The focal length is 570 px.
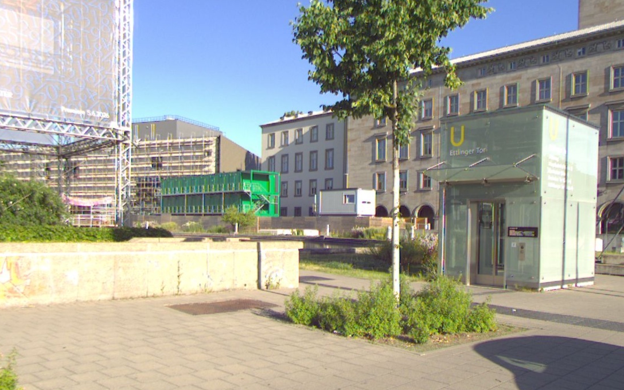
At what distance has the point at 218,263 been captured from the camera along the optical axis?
423 inches

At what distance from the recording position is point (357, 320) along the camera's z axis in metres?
7.18

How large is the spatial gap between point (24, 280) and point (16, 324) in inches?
68.1

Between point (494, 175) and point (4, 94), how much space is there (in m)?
12.4

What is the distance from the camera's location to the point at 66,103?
1536 cm

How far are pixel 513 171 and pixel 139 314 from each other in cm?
956

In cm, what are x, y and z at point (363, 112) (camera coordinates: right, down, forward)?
(77, -118, 864)

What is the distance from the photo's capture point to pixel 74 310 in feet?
26.0

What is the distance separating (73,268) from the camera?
882cm

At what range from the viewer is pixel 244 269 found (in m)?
11.2

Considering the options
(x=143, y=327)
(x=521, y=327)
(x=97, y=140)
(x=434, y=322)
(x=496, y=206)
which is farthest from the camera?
(x=97, y=140)

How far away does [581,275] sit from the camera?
14.8 meters

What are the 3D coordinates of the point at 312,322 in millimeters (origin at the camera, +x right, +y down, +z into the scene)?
(1, 1708, 7809)

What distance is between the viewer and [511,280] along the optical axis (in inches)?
543

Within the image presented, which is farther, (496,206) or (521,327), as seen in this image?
(496,206)

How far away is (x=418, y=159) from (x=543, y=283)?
58.2 meters

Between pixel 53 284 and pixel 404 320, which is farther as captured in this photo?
pixel 53 284

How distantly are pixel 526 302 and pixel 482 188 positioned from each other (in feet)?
14.6

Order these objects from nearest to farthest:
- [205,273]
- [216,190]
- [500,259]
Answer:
[205,273]
[500,259]
[216,190]

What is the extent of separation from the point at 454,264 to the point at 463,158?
8.85 ft

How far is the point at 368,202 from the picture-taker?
63872 mm

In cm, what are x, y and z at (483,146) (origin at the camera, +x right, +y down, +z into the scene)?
(430, -115, 1457)

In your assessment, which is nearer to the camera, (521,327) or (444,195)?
(521,327)
